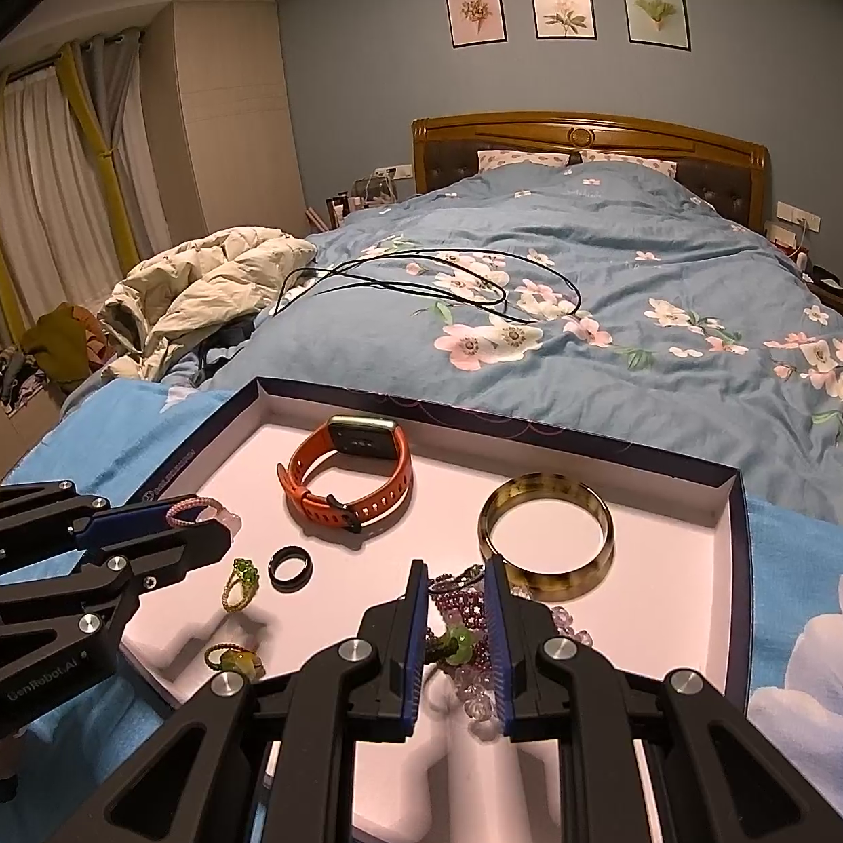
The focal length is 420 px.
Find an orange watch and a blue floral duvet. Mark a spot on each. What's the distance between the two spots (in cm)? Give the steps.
Orange watch: at (355, 436), depth ≈ 22.4 cm
Blue floral duvet: at (694, 341), depth ≈ 53.6 cm
Gap across the image ≈ 45.5 cm
Depth gap = 53.6 - 22.4 = 31.2 cm
Distance = √(gap across the image² + depth gap²) = √(45.5² + 31.2²) = 55.2 cm
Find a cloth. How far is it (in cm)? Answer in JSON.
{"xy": [192, 289], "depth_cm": 65.3}
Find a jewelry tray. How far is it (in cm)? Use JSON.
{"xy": [456, 803], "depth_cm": 11.0}
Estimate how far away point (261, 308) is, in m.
0.730
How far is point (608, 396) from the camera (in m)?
0.402
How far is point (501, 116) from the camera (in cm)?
152.3
